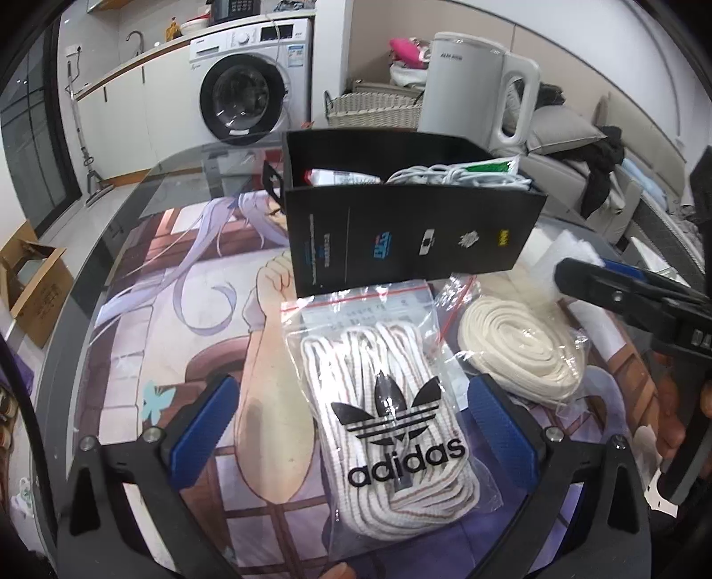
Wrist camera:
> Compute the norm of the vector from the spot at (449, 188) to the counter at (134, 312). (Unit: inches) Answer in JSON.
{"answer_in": 8.7}
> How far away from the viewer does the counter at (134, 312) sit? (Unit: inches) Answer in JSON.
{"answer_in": 5.9}
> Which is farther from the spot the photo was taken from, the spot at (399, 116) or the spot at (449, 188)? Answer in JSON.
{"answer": "spot at (399, 116)"}
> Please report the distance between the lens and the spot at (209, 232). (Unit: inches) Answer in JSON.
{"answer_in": 8.4}
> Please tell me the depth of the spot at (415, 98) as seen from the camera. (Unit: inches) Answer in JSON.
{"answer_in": 42.7}
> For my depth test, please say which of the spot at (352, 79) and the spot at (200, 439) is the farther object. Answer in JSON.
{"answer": "spot at (352, 79)"}
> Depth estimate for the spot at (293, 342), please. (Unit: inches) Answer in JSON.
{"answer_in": 5.3}
